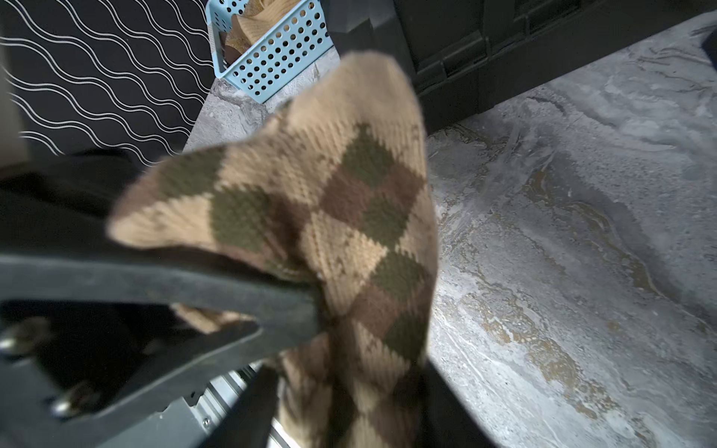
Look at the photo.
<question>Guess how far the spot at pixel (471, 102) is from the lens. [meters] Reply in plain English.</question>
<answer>Along the camera's viewing axis, the spot at pixel (471, 102) is 0.260m out.</answer>
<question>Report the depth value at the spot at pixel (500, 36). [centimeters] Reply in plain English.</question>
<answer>The range from the camera to the spot at pixel (500, 36) is 18.6cm.</answer>
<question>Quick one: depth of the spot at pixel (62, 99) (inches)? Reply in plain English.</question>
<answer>In this image, the depth of the spot at pixel (62, 99) is roughly 18.1in.</answer>
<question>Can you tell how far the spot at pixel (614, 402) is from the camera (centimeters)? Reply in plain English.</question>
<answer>From the lens, the spot at pixel (614, 402) is about 19.1cm away.</answer>
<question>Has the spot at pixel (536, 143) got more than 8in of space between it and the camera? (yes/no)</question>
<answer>yes</answer>
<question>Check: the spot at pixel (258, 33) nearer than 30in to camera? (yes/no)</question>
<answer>yes</answer>
